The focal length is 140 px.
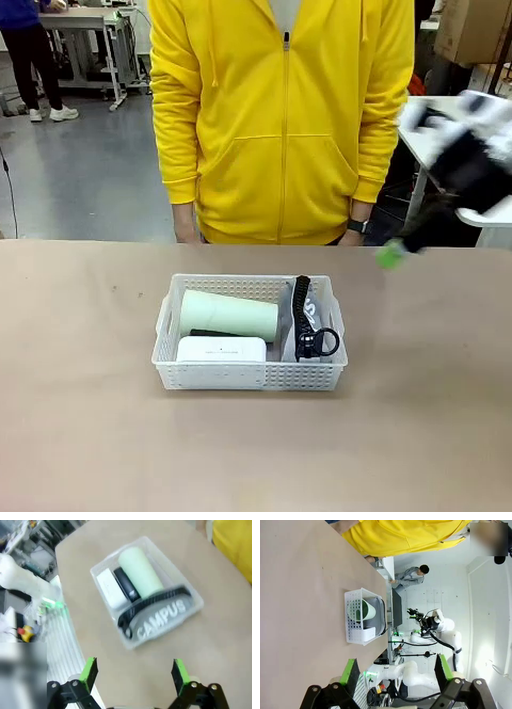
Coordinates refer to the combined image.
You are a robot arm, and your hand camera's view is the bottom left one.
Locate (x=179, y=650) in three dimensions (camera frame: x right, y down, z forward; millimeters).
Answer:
(140, 80, 338)

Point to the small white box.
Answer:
[109,589]

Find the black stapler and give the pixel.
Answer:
(125, 585)

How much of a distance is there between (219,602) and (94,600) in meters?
0.417

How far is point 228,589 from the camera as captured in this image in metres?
0.309

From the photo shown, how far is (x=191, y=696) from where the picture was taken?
3.08 inches

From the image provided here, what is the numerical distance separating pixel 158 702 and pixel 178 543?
490 millimetres

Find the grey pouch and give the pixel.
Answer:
(163, 619)

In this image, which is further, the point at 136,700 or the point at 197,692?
the point at 136,700

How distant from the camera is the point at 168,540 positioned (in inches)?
16.96

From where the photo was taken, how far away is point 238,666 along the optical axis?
254 mm

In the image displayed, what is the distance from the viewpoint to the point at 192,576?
366mm

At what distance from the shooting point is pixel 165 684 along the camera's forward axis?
0.334 metres

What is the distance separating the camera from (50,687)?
0.276 ft

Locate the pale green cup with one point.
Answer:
(140, 571)

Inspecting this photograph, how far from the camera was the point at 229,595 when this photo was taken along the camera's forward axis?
0.999 ft

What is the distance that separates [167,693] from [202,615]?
0.716ft

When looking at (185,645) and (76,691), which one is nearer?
(76,691)

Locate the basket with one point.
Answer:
(192, 604)

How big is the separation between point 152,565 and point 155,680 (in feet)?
1.115

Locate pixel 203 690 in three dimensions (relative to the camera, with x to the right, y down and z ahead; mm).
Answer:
(57, 51, 83)
